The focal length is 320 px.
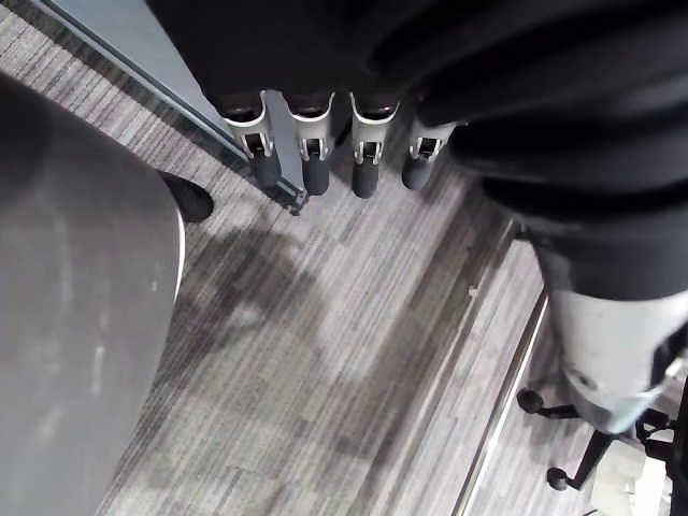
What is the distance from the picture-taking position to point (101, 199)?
145mm

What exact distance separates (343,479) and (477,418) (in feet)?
1.267

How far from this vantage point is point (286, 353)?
2.052 feet

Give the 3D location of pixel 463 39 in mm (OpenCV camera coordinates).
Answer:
(18, -37, 53)

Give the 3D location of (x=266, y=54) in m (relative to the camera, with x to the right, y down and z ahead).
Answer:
(-0.019, -0.046, 0.070)

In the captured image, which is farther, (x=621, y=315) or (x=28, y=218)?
(x=28, y=218)

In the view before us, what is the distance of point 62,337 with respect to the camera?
125mm

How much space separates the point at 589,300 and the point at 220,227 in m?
0.567

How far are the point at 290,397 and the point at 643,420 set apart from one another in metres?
1.093

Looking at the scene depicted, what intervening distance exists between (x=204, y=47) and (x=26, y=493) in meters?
0.161

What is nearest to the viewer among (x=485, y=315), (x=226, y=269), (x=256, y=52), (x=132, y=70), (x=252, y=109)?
(x=256, y=52)

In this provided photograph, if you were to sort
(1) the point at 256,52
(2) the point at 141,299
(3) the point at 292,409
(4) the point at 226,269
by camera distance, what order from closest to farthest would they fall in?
(1) the point at 256,52
(2) the point at 141,299
(4) the point at 226,269
(3) the point at 292,409

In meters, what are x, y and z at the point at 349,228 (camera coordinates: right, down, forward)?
(-0.010, -0.082, 0.674)

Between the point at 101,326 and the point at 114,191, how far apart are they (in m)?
0.062

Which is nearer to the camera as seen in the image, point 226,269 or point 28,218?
point 28,218

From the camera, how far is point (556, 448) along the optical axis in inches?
41.00

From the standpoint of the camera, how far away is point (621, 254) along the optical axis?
0.068 metres

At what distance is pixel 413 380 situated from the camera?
0.763 meters

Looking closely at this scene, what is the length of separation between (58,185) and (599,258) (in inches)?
7.04

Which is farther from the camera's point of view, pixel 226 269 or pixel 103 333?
pixel 226 269

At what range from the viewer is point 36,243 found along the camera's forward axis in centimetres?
11.7

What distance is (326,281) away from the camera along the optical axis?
655 millimetres

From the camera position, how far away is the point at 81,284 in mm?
133
